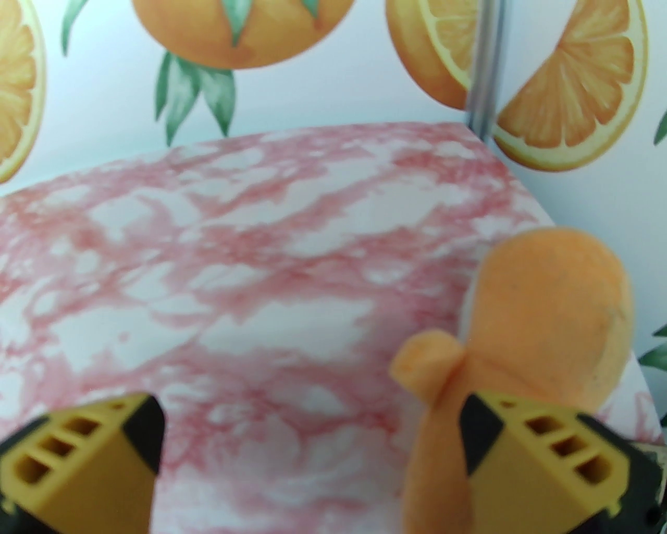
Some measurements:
does the gripper need to shift left to line up with the orange plush toy at column 546, row 313
no
I need the approach-axis distance from the fingertips to the orange plush toy at column 546, row 313. Answer in a sentence.
The approach depth from the fingertips to the orange plush toy at column 546, row 313 is about 3.9 cm.
